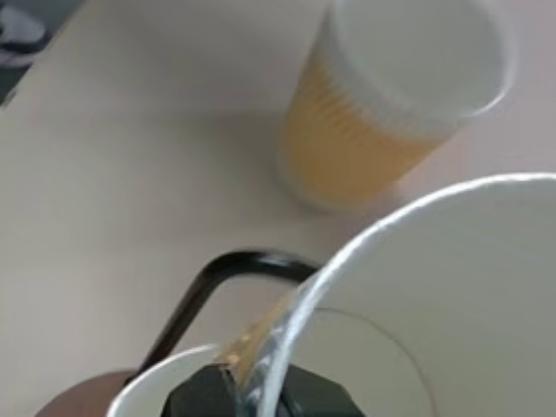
Comparing the point at (203, 20) with the point at (82, 344), the nearer to the camera is the point at (82, 344).
The nearer to the camera, of the point at (477, 86) and the point at (459, 406), is the point at (459, 406).
The distance from the camera to the point at (169, 231) is 321 mm.
Measured from the camera, the closer of the point at (505, 84) and the point at (199, 374) is the point at (199, 374).
